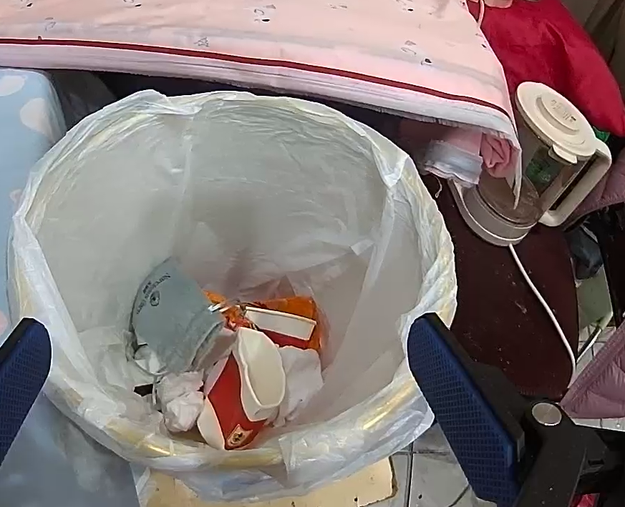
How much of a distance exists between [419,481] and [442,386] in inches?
36.27

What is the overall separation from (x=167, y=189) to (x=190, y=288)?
84 mm

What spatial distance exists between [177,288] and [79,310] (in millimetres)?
105

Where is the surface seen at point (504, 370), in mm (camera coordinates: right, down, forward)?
(256, 156, 533)

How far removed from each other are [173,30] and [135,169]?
119 mm

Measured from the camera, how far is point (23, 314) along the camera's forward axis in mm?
183

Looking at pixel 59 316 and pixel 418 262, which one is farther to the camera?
pixel 418 262

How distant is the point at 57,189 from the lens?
9.01 inches

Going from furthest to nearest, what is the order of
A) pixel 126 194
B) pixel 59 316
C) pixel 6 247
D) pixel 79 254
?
pixel 126 194 → pixel 79 254 → pixel 6 247 → pixel 59 316

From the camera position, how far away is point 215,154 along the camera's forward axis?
1.056 feet

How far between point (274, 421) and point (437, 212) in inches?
8.24

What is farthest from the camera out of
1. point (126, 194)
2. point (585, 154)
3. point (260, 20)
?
point (585, 154)

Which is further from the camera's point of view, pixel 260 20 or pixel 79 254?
pixel 260 20

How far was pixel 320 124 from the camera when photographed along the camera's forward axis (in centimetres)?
29.8

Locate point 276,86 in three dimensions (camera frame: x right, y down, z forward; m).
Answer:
(-0.025, -0.127, 0.322)

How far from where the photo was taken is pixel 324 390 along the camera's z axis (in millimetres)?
360

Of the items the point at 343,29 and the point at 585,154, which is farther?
the point at 585,154

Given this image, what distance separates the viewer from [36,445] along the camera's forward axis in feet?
0.545

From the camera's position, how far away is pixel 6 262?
8.33 inches

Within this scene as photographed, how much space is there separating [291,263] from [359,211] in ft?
0.361

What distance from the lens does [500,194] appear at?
1.989 ft

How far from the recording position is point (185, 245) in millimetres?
388

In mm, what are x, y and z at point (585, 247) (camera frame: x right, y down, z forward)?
(661, 8, 922)
